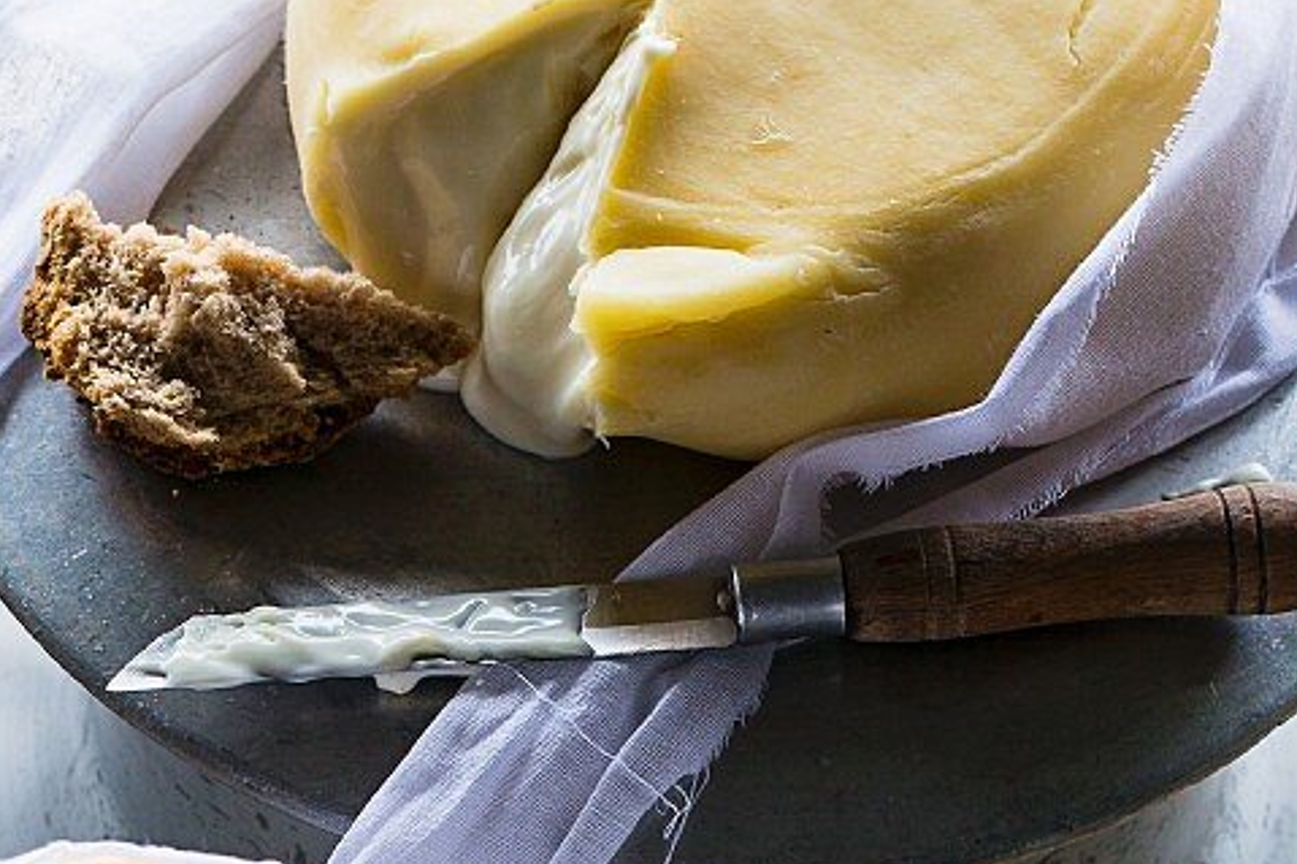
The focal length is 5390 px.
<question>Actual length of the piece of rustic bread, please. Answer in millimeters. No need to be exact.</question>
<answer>76 mm</answer>
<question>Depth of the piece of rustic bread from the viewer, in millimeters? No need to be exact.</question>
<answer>923 mm</answer>
